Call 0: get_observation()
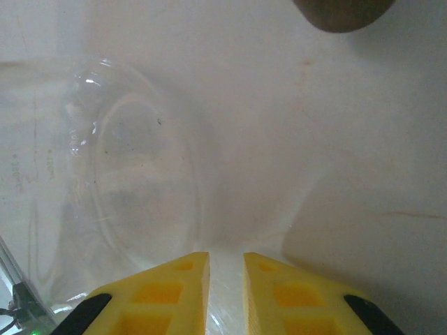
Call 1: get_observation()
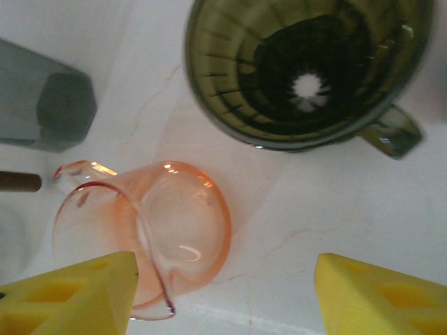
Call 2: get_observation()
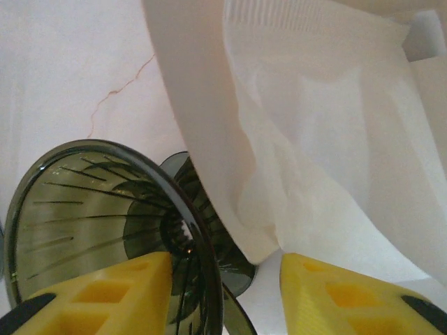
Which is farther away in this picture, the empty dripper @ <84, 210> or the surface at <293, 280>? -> empty dripper @ <84, 210>
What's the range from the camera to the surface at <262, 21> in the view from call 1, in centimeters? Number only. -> 15.7
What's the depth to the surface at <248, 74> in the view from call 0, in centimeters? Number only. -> 8.7
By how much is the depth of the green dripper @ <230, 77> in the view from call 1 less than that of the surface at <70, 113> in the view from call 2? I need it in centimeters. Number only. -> 6.2
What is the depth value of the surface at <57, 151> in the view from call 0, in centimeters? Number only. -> 20.7
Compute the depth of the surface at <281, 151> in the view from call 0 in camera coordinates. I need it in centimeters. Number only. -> 8.3
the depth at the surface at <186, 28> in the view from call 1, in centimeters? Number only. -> 13.7
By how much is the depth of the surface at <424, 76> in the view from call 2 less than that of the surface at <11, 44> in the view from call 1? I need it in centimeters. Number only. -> 8.6
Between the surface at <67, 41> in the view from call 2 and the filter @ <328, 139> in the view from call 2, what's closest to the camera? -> filter @ <328, 139> in the view from call 2
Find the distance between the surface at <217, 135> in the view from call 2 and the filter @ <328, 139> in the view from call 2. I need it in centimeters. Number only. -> 6.5
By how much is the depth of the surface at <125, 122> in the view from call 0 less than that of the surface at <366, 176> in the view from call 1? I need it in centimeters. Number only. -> 4.1
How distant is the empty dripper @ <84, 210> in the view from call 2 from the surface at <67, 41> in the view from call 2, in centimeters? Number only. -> 15.0
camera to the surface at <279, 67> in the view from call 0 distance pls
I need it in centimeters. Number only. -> 8.0
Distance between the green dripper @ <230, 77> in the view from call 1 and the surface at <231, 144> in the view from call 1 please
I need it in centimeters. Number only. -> 7.0
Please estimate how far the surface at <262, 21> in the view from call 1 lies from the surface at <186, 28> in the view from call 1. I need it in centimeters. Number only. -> 4.8
